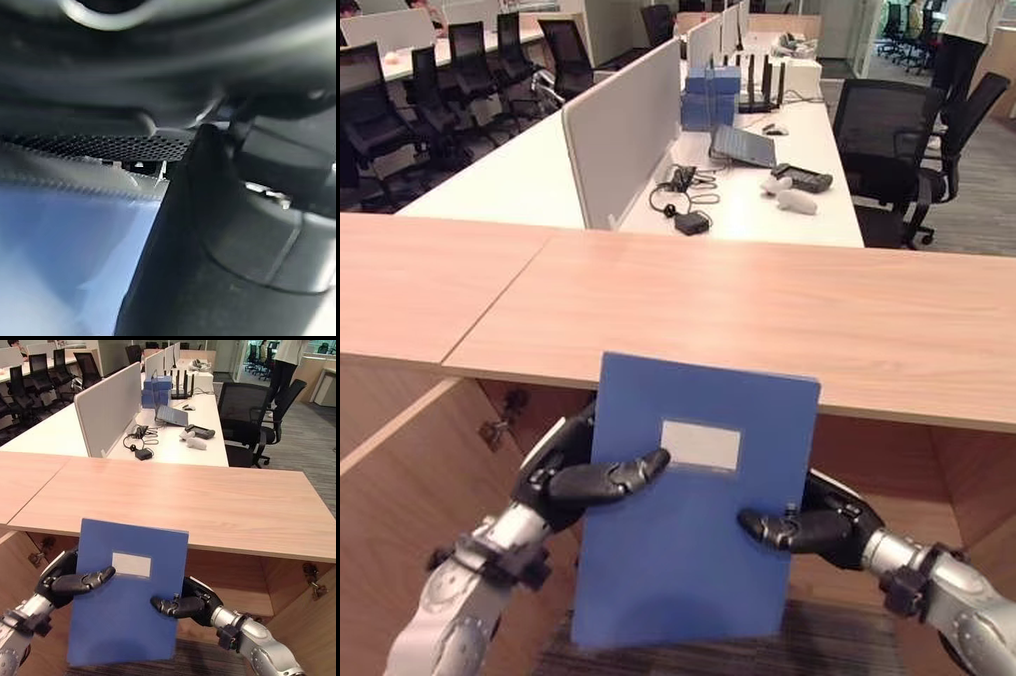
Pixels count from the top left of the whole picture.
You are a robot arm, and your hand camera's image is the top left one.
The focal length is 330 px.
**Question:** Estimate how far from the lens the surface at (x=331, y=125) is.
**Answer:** around 59 millimeters

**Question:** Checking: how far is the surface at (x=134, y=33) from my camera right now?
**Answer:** around 48 millimeters

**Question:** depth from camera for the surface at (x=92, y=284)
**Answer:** around 123 millimeters

